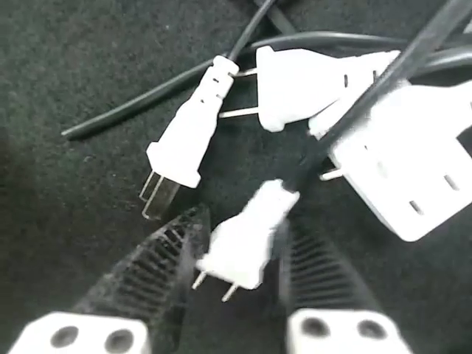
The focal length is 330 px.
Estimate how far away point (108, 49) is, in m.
0.10
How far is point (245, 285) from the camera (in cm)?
10.8
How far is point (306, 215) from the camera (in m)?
0.12
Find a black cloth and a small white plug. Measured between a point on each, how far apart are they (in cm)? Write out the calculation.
Black cloth: at (74, 60), depth ≈ 10.6 cm
Small white plug: at (240, 251), depth ≈ 10.7 cm
Difference in the image plane ≈ 8.0 cm
Depth difference = 10.7 - 10.6 = 0.1 cm
Distance = √(difference in the image plane² + depth difference²) = √(8.0² + 0.1²) = 8.0 cm
